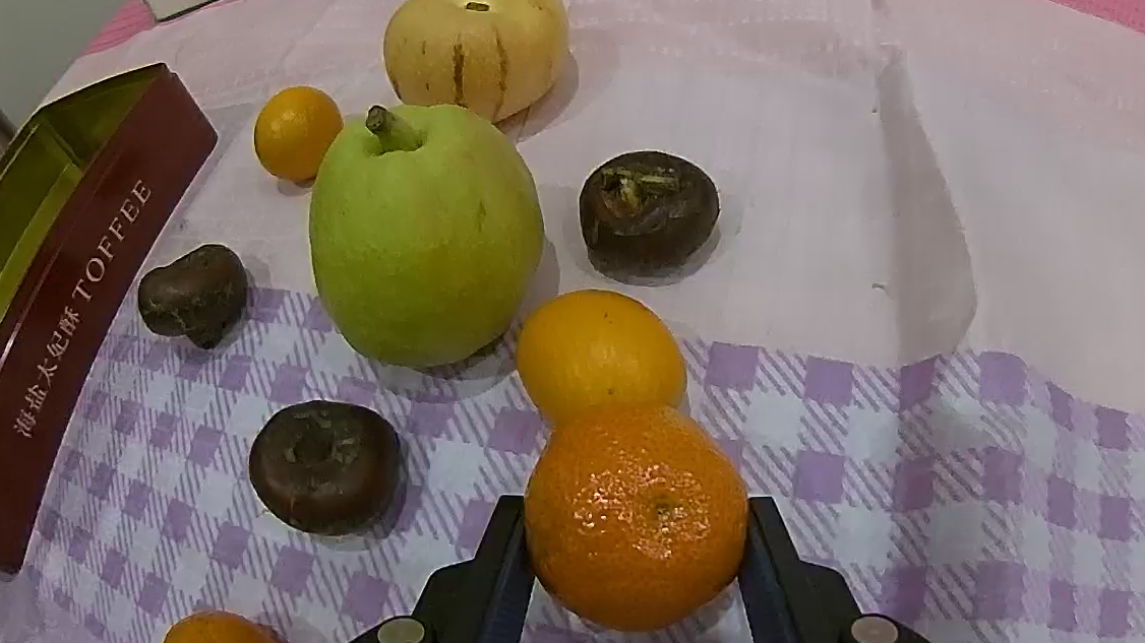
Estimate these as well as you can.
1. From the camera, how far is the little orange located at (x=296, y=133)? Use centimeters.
About 19.4 cm.
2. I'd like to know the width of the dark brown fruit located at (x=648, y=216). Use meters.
About 0.039 m.
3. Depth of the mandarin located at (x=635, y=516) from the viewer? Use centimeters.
About 9.6 cm.
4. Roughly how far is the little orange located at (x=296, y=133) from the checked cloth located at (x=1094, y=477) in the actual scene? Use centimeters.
About 27.8 cm.
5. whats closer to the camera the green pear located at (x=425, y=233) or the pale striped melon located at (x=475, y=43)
The green pear.
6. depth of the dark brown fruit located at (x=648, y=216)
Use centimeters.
About 16.3 cm.
